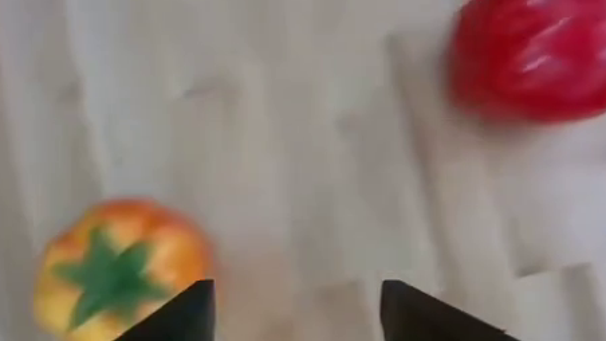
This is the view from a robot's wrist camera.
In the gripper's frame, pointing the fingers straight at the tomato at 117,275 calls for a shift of 7.3 centimeters left and 2.7 centimeters down.
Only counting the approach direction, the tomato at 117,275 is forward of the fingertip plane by 6.8 centimeters.
